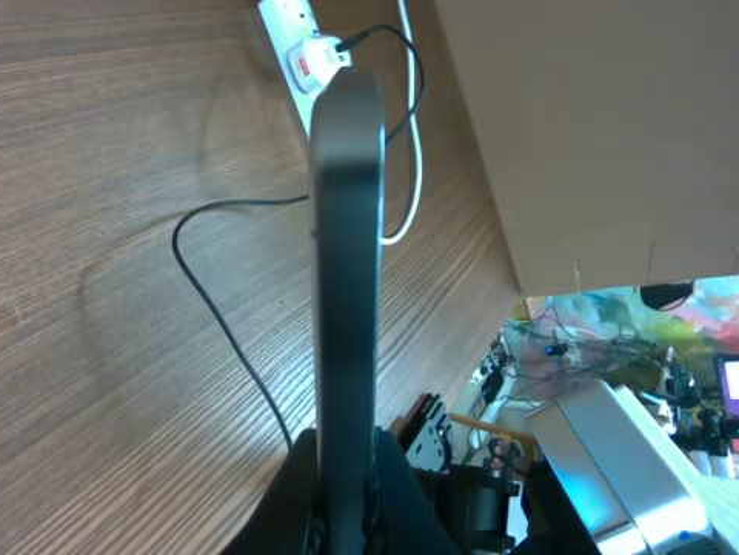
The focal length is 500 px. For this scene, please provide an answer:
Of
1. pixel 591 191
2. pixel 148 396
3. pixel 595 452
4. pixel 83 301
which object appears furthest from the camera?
pixel 591 191

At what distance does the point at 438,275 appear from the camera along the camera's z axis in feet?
2.437

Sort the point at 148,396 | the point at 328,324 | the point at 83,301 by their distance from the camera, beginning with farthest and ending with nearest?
the point at 148,396 → the point at 83,301 → the point at 328,324

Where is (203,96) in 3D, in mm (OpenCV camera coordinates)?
(-152, -166, 450)

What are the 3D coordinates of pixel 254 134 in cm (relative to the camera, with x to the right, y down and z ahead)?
(-11.5, -14.2, 49.4)

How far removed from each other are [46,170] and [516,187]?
0.742 meters

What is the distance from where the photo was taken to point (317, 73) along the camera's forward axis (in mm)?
500

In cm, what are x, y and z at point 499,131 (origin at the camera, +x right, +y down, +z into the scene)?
(22.2, -24.9, 86.4)

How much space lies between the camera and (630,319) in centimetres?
239.6

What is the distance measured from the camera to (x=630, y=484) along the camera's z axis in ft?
0.376

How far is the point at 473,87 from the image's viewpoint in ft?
2.793

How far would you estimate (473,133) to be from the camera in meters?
0.882

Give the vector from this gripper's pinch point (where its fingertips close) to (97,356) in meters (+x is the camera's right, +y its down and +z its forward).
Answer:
(-0.194, 0.024, 0.260)

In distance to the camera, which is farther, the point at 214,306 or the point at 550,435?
the point at 214,306

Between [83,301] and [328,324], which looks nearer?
[328,324]

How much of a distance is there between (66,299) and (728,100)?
32.18 inches

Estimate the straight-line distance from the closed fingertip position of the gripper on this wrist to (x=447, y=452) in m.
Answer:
0.617

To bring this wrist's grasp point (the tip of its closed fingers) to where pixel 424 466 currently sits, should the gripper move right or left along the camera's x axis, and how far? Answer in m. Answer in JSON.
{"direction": "right", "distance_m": 0.073}

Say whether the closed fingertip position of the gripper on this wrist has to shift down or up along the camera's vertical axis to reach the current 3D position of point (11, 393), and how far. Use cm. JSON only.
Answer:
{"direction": "down", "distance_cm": 4.1}

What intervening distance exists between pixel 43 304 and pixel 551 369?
2543 mm

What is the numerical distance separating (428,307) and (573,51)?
436mm

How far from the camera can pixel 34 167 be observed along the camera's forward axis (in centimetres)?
33.3

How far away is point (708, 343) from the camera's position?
2286 mm

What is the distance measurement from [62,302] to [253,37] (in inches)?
12.80

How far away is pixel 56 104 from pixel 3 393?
0.204 m

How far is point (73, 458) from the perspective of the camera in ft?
1.097

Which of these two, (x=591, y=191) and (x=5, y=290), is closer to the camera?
(x=5, y=290)
